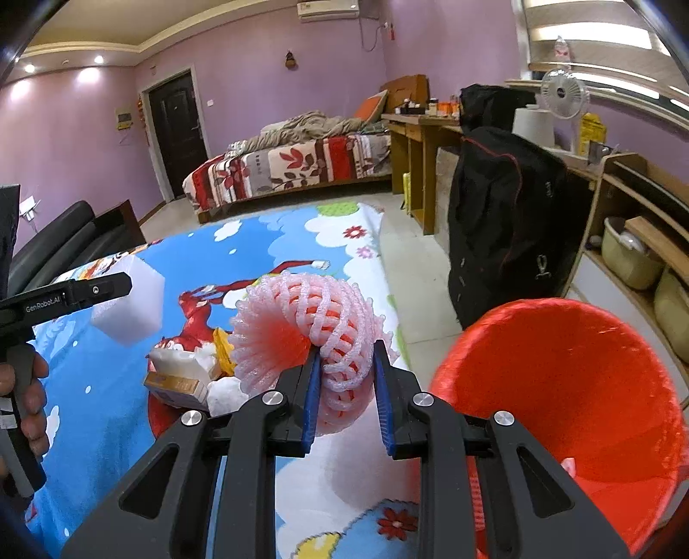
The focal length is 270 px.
* **spatial distance the small tan box at <176, 385> to the spot at <364, 448>:** 0.155 m
* **spatial distance the spot at <344, 314> to the black bag at <504, 224>:** 0.665 m
* **spatial distance the spot at <244, 110> to the yellow wrapper at <221, 348>:** 3.830 m
* **spatial distance the spot at <536, 290> to the spot at <321, 346>:** 0.737 m
* **spatial distance the spot at <168, 220> to the spot at <381, 73>:** 3.406 m
* **viewer distance to the black bag at <504, 224>:** 0.602 m
* **the small tan box at <176, 385> depth from viewpoint:** 0.173 m
